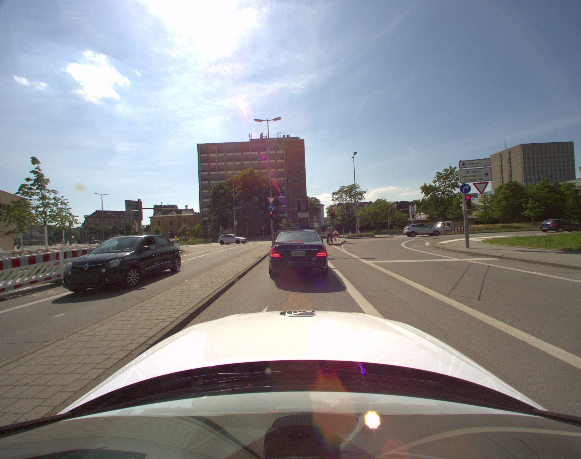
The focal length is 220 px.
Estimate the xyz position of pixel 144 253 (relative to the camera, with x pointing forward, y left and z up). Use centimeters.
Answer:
(693, 478, -80)

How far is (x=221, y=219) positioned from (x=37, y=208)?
49548mm

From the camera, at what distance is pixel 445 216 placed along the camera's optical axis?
48.9 metres

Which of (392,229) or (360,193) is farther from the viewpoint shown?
(360,193)

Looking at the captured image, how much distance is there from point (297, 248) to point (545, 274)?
744 centimetres

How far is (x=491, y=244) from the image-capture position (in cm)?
1382

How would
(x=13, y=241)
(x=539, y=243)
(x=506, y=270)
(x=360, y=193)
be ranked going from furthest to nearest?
(x=360, y=193) > (x=13, y=241) > (x=539, y=243) > (x=506, y=270)

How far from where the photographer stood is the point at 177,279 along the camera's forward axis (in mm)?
7150

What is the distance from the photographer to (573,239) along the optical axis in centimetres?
1173

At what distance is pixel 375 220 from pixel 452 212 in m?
14.5

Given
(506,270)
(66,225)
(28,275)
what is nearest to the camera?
(506,270)

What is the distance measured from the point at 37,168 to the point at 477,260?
22.0 meters

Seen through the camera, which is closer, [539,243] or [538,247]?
[538,247]

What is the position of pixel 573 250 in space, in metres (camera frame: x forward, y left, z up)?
(9.54, -12.26, -0.96)

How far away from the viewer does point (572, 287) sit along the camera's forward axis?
5.17 m

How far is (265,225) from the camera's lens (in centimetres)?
6013

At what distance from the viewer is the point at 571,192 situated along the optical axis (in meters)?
56.5

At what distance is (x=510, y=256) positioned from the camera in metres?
9.45

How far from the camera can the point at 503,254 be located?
10039 millimetres

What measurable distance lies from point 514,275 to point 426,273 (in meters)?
2.44

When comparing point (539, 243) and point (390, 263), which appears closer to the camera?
point (390, 263)

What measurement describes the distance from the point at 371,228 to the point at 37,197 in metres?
61.1

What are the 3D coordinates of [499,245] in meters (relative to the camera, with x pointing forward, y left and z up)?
(13.07, -12.34, -1.02)
